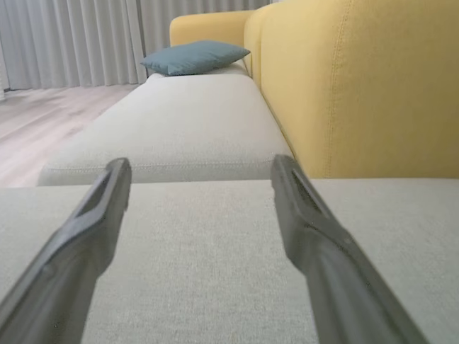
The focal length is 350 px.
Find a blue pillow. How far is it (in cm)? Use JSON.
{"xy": [197, 57], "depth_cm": 177.7}
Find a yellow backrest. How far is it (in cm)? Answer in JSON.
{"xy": [380, 49], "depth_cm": 54.2}
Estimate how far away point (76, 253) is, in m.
0.076
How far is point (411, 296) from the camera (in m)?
0.275
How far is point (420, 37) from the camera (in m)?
0.529
